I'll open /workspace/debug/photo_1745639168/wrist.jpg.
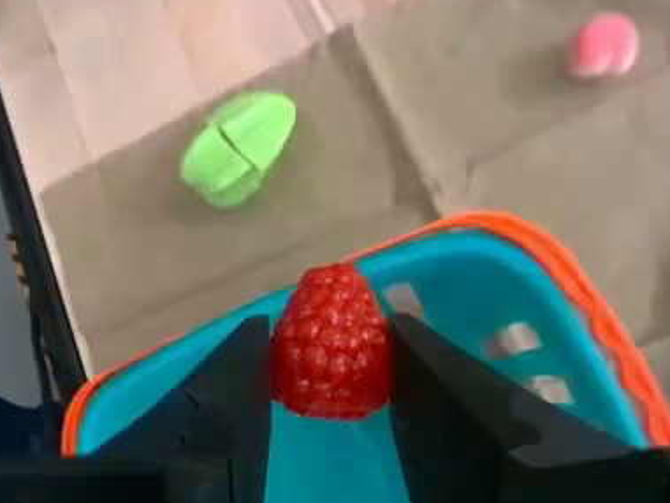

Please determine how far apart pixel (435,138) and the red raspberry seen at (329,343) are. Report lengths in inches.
9.9 inches
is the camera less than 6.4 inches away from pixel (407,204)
No
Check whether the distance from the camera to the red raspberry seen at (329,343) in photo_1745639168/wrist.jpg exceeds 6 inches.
No
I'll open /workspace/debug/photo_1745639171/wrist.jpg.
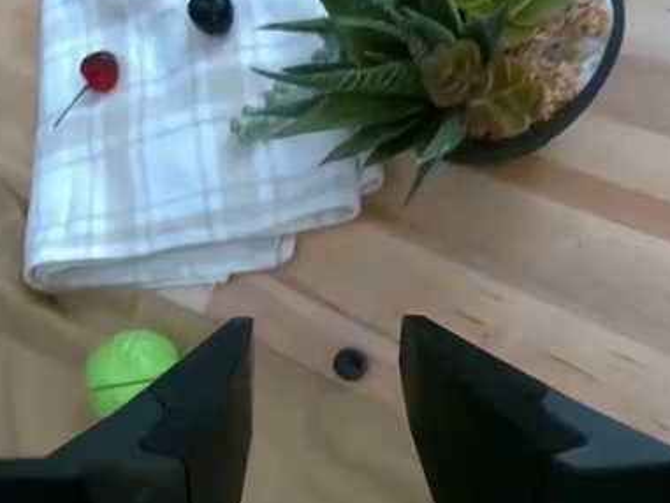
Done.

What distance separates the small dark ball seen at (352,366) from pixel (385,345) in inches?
0.7 inches
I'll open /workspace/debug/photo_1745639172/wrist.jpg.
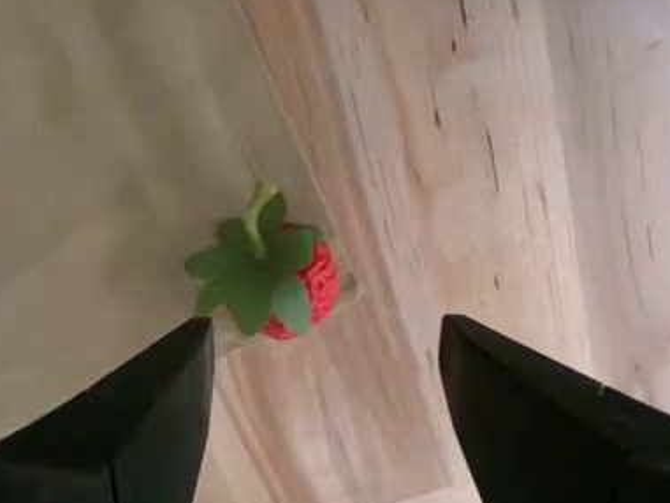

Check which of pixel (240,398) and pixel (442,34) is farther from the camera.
Pixel (240,398)
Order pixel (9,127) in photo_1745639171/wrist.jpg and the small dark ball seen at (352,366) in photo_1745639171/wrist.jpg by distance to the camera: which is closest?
The small dark ball seen at (352,366) in photo_1745639171/wrist.jpg
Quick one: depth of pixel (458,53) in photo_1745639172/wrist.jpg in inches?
6.2 inches
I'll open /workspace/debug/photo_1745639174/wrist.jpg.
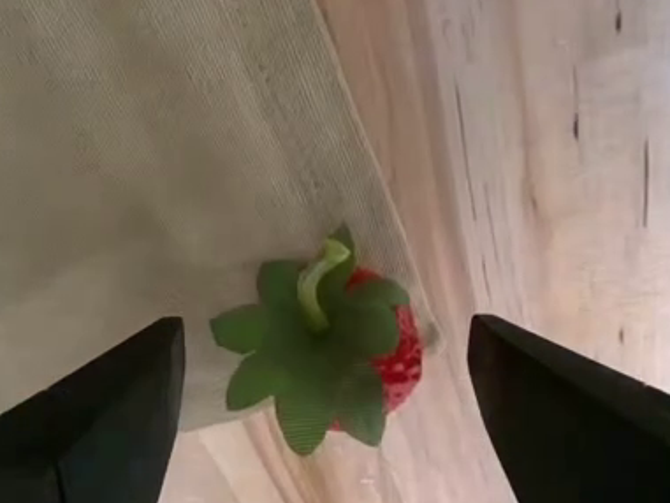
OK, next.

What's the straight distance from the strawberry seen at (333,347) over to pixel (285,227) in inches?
1.0 inches
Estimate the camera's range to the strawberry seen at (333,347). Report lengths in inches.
4.6 inches
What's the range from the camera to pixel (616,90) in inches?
4.5 inches
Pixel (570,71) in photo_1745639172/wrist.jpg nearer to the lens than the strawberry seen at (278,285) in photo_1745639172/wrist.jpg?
No
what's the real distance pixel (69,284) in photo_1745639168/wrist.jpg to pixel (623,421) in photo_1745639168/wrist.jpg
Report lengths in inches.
12.4 inches
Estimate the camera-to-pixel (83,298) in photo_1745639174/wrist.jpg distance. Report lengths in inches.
4.9 inches
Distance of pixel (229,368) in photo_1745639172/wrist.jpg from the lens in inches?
7.3 inches
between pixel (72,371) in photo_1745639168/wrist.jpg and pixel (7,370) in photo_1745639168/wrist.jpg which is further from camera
Pixel (7,370) in photo_1745639168/wrist.jpg
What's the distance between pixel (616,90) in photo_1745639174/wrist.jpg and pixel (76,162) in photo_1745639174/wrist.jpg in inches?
4.1 inches
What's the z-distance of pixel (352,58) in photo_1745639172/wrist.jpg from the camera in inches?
6.0 inches
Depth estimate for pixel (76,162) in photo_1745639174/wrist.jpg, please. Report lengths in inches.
4.2 inches
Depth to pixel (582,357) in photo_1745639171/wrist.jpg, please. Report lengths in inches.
10.0 inches
